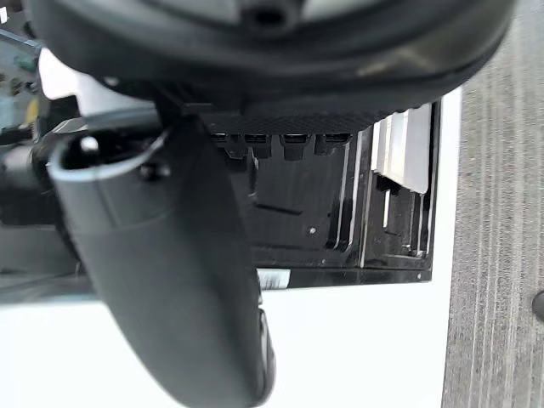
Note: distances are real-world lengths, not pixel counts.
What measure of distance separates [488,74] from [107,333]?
82.1 centimetres

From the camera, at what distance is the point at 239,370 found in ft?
0.216

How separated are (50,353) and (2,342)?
0.069 ft

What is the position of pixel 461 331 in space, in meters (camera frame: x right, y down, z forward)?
(0.381, 0.256, 0.522)

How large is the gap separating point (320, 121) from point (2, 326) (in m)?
0.169

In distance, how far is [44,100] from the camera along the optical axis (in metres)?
0.137

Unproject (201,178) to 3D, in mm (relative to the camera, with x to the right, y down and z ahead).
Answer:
(-17, -6, 57)

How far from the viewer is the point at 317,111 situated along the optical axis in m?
0.062

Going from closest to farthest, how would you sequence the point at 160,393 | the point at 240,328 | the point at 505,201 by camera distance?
1. the point at 240,328
2. the point at 160,393
3. the point at 505,201

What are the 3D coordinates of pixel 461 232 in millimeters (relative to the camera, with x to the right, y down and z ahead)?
(405, 58, 558)

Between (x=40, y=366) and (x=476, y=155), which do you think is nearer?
(x=40, y=366)

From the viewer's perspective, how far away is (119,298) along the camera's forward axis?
5.7 centimetres

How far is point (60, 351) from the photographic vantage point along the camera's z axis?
0.430 feet

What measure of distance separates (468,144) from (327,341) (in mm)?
569

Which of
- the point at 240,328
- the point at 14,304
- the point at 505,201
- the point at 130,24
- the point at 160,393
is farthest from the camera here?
the point at 505,201

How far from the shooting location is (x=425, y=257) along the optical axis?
45.5 cm

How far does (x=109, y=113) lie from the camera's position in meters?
0.051

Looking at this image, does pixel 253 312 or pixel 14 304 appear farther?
pixel 14 304

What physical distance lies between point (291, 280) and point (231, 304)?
0.194 meters

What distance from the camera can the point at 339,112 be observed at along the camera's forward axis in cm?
6.3

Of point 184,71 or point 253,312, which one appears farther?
point 253,312

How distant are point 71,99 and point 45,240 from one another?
0.239 ft

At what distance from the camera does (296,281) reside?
0.252 m
